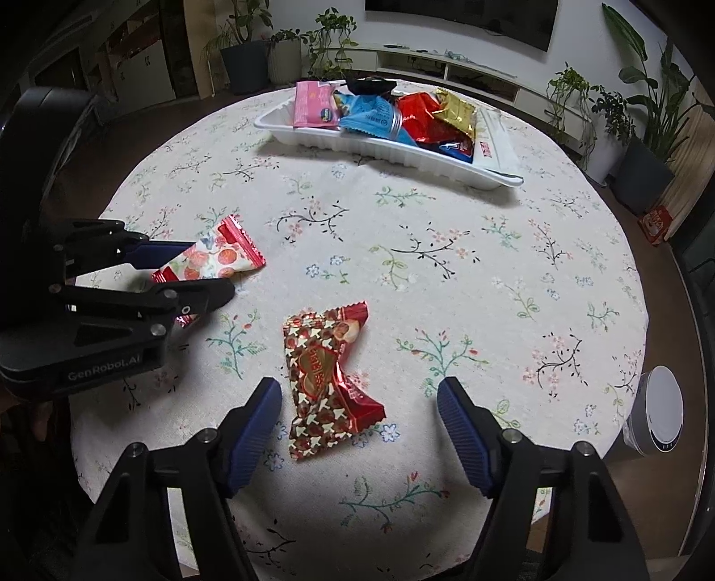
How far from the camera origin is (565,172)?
274mm

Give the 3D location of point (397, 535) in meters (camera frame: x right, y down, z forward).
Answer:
(0.018, 0.103, 0.094)

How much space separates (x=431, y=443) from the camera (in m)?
0.12

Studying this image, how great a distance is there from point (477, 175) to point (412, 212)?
0.246 ft

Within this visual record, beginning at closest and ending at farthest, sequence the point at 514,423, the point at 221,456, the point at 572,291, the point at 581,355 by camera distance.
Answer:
the point at 221,456 < the point at 514,423 < the point at 581,355 < the point at 572,291

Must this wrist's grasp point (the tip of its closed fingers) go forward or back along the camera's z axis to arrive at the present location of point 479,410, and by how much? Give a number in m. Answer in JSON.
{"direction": "back", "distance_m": 0.040}

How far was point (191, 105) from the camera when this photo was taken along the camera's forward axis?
1.77 meters

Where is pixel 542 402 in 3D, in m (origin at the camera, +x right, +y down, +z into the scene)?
(0.108, 0.053, 0.128)

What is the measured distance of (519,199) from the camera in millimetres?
223

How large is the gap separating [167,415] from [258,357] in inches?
2.49

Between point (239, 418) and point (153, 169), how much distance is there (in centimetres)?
35.8

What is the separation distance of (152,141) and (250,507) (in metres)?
2.56

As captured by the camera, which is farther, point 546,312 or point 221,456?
point 546,312

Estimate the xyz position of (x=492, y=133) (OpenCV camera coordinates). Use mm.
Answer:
(135, -178, 210)

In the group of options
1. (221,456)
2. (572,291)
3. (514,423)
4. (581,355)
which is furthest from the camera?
(572,291)

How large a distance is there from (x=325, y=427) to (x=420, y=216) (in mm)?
163

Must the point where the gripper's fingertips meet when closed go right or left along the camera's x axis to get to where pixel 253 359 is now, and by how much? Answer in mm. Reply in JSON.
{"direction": "left", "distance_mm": 58}

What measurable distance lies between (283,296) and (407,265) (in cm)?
8.1

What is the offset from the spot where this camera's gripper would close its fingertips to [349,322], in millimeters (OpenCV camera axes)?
(-5, -31, 2)

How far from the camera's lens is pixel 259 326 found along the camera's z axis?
0.489 ft

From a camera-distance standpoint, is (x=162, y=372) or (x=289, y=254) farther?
(x=289, y=254)

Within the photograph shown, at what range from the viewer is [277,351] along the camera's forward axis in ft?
0.47

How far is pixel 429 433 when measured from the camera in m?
0.12

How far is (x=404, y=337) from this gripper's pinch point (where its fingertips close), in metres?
0.04

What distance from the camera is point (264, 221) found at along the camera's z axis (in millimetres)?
190

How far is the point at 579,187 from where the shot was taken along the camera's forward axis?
25.8cm
